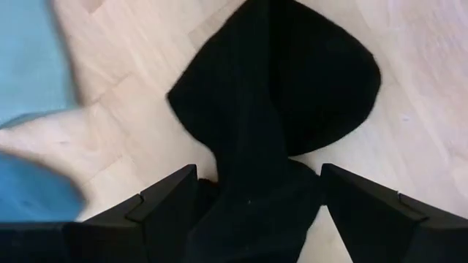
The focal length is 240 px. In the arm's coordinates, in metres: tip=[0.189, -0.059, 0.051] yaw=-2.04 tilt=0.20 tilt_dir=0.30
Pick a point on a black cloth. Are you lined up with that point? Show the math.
Black cloth: at (281, 109)
Where the gripper would land: (261, 145)
Offset right in the image ≈ 0.013 m
Offset up in the image ≈ 0.023 m
Image right, in the arm's axes = (cos(yaw), sin(yaw)) = (cos(-2.04), sin(-2.04)) = (-0.452, -0.892)
Image up, in the arm's axes = (-sin(yaw), cos(yaw)) = (0.892, -0.452)
Move = offset right × image right + offset up × image up = 0.013 × (-0.452, -0.892) + 0.023 × (0.892, -0.452) = (0.015, -0.022) m
Goal = tip + move = (0.189, -0.059) + (0.015, -0.022) = (0.204, -0.081) m
Distance to move = √(0.015² + (-0.022)²) = 0.027 m
Lined up (within 0.02 m)? 0.027 ≥ 0.02, so no
